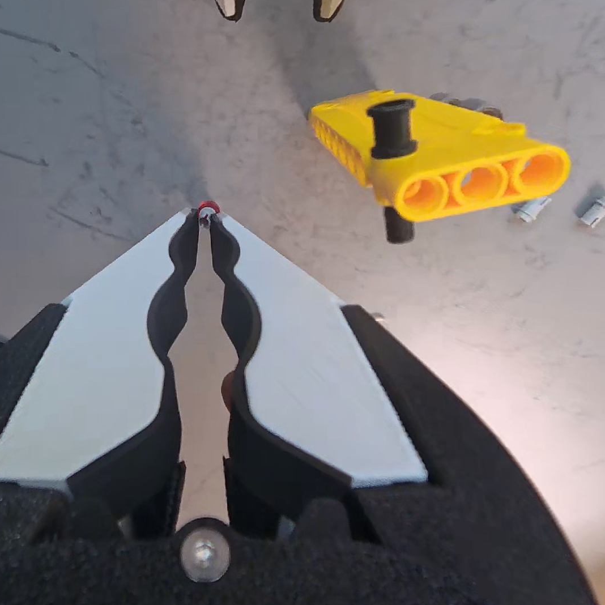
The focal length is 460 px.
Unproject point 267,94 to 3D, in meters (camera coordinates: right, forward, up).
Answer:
(-0.012, 0.140, 0.066)

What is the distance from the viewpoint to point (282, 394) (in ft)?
0.257

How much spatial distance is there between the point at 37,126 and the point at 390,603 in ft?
0.500

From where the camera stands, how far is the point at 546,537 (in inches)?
2.67

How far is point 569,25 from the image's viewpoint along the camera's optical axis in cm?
14.5

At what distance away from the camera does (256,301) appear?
0.097m

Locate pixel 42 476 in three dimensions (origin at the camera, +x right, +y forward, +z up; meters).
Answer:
(-0.036, 0.060, -0.024)

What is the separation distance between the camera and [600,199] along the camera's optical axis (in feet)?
0.564

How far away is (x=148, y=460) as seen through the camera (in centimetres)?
6.9

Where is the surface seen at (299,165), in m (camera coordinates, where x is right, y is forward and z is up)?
(-0.002, 0.153, 0.047)

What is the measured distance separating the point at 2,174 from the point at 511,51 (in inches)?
6.60

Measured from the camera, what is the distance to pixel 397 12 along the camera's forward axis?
135 millimetres

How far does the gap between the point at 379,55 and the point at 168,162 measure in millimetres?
74

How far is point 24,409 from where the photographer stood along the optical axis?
2.63 inches

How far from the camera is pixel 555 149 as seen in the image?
0.070 meters
